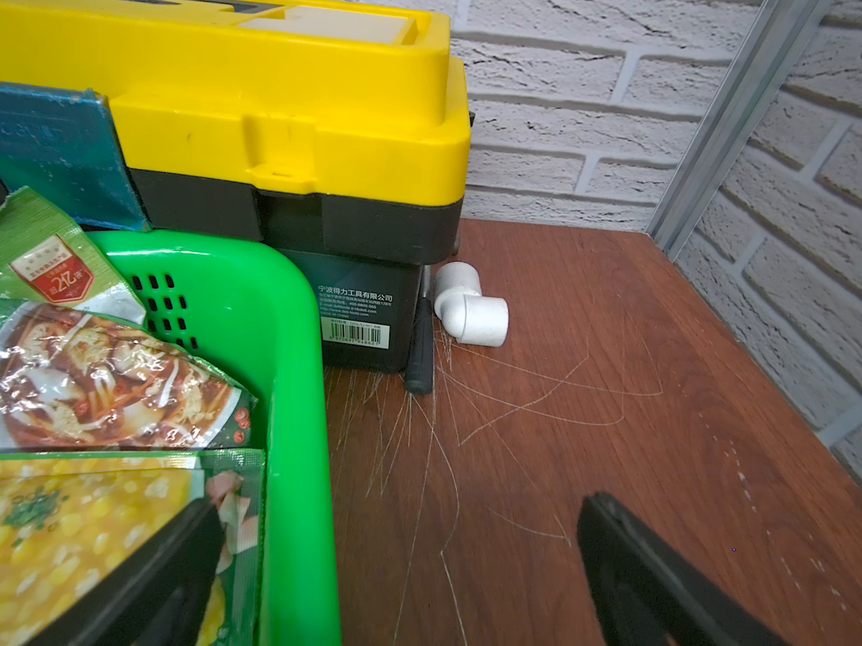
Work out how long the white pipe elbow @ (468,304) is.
80 mm.
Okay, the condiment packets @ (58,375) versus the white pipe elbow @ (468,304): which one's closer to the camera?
The condiment packets.
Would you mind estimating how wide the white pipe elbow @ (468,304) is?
36 mm.
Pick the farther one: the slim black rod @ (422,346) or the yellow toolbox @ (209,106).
The slim black rod.
